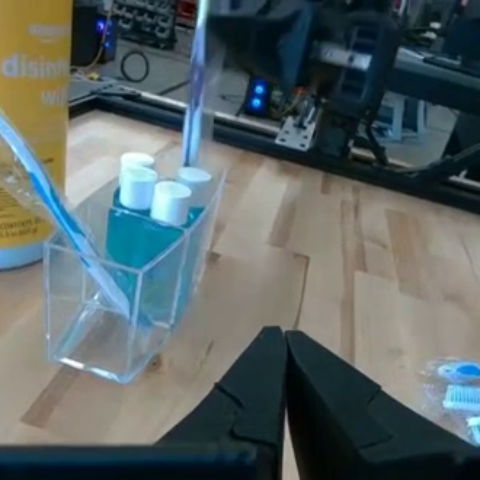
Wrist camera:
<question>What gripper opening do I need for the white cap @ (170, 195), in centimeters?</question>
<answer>2 cm</answer>
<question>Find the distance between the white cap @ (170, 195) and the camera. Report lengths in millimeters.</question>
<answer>281 mm from the camera.</answer>
